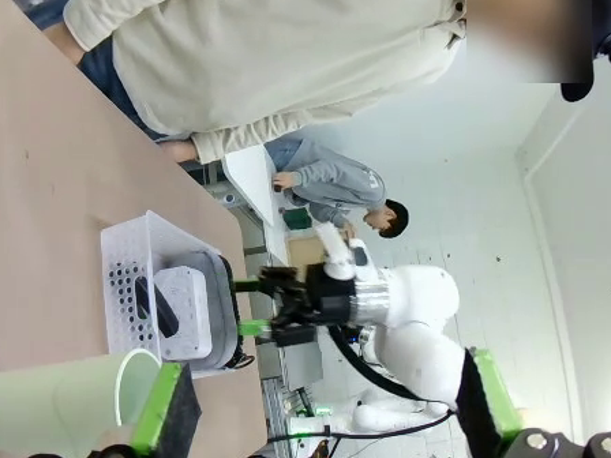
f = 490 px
**Question:** Report the depth value at the surface at column 122, row 195.
**Answer:** roughly 66.7 cm

**Question:** Between the surface at column 510, row 101 and the surface at column 86, row 158, which is further from where the shot was taken?
**Answer:** the surface at column 510, row 101

**Question:** In this photo, does the surface at column 41, row 416 lie less than 20 cm from the point the shot was taken from?
**Answer:** no

**Question:** How far is the surface at column 116, row 278 from where the picture was taken?
**Answer:** roughly 57.2 cm

